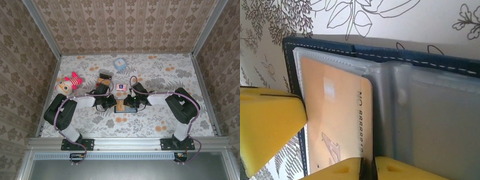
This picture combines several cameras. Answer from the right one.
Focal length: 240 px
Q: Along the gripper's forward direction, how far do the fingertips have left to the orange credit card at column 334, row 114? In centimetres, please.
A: Roughly 1.6 centimetres.
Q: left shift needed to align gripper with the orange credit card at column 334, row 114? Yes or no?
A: Yes.
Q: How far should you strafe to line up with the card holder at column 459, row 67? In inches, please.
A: 1.0 inches to the right, approximately.
